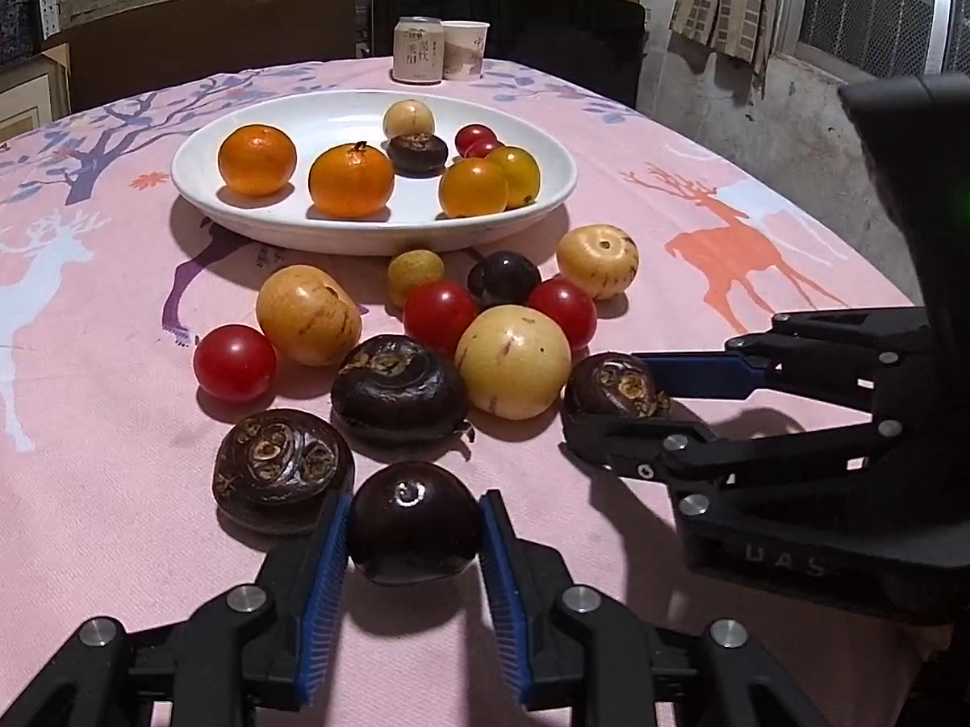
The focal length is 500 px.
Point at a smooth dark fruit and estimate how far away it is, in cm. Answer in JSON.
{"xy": [412, 523], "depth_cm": 10.6}
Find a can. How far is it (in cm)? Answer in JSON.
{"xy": [416, 51], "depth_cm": 52.2}
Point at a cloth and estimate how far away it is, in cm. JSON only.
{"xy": [15, 539], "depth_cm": 12.3}
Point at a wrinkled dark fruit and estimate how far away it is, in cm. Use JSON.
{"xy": [282, 470], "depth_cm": 13.3}
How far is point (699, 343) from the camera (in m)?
0.215
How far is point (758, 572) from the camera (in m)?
0.083
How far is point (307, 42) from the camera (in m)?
1.149
